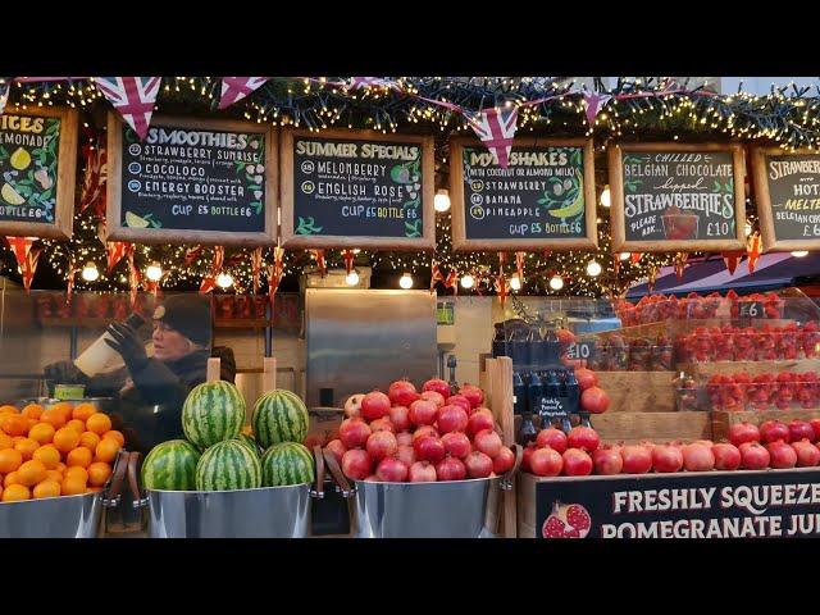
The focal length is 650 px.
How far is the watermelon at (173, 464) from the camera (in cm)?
267.4
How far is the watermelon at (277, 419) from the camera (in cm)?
307.0
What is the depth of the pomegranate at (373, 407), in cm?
321.3
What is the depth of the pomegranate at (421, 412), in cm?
312.7
